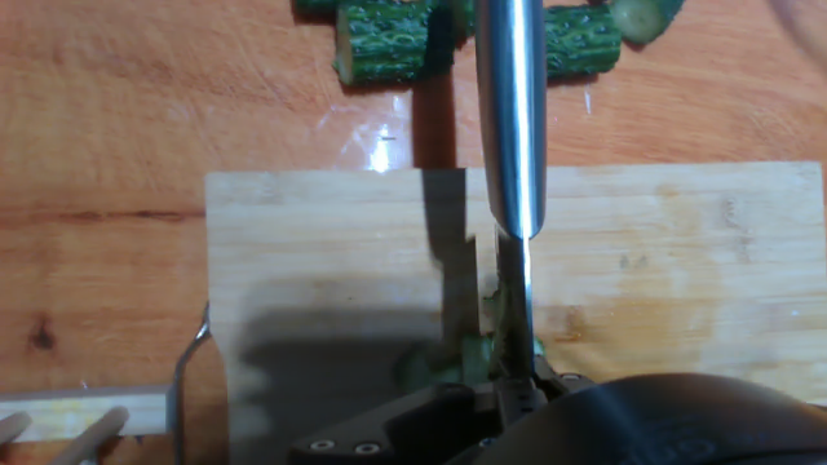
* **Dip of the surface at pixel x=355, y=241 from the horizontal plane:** 0°
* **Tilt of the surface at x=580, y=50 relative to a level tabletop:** 33°
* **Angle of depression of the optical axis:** 82°
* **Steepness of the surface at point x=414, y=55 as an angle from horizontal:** 41°
